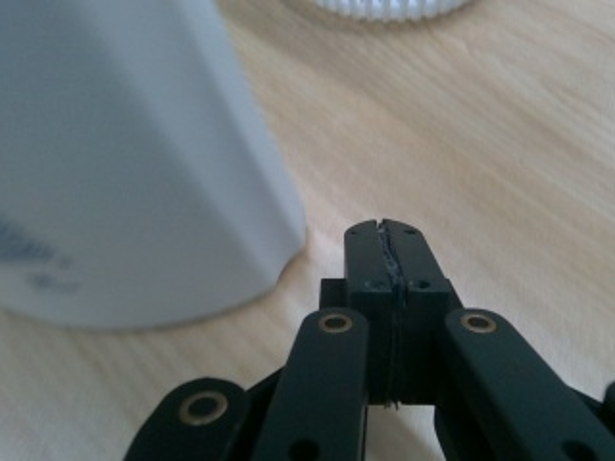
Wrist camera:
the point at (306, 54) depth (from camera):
0.176 m
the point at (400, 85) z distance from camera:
0.161 m
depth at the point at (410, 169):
0.142 m
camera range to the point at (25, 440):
0.120 m
